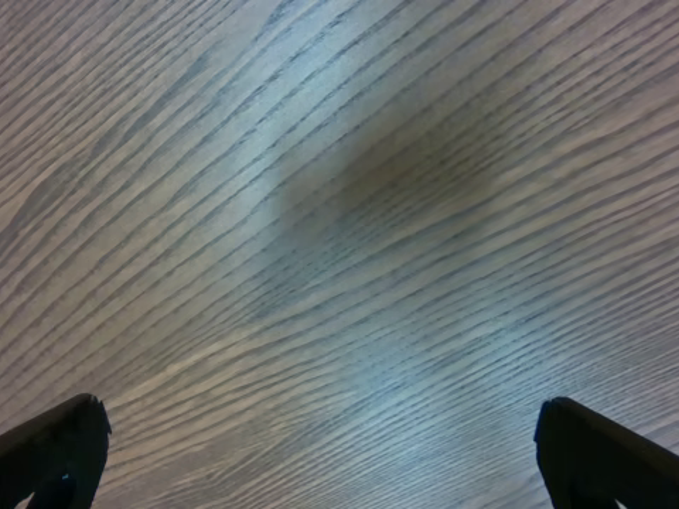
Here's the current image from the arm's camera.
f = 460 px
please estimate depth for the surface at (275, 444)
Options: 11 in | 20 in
11 in

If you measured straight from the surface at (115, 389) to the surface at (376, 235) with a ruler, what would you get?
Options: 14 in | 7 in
7 in

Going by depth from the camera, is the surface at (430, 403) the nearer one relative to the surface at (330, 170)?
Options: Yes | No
No

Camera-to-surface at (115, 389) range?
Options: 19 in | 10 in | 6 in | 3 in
10 in

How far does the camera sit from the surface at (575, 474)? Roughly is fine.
3 in

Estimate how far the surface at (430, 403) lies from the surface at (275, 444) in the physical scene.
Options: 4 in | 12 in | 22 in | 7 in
4 in

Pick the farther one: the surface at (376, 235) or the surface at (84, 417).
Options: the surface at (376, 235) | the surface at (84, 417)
the surface at (376, 235)

